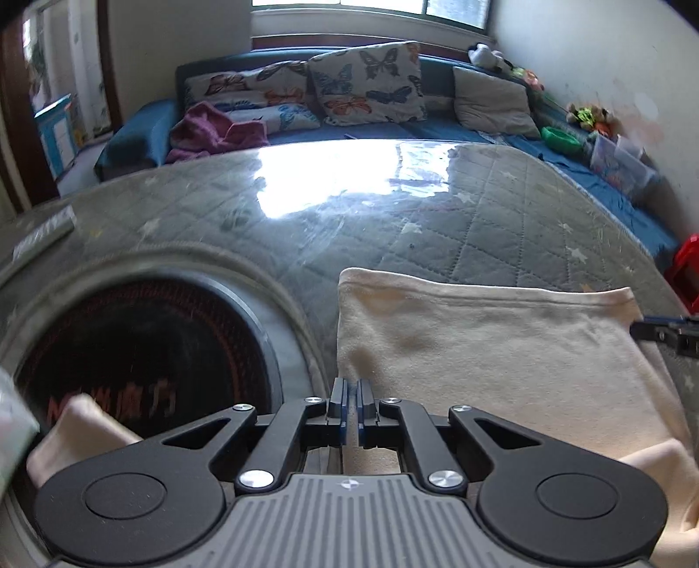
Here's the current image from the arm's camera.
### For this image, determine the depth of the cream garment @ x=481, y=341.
8.0 in

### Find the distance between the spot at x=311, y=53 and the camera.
51.5 in

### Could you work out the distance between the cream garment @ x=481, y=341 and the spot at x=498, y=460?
5.9 in

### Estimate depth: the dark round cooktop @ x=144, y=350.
7.4 in

